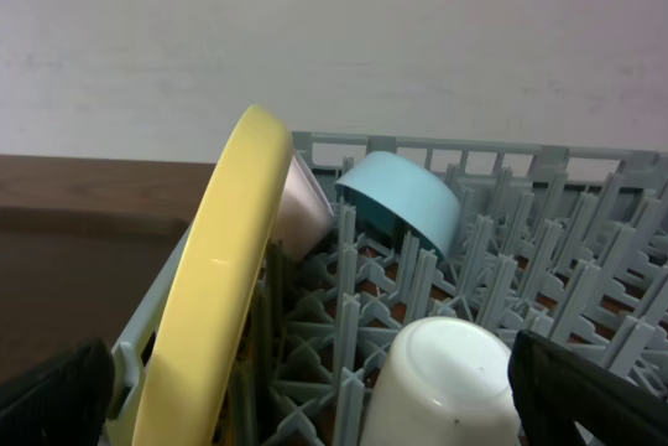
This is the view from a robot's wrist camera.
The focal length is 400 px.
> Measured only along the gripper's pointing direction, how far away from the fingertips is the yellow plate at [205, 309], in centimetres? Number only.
3.4
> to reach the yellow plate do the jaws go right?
No
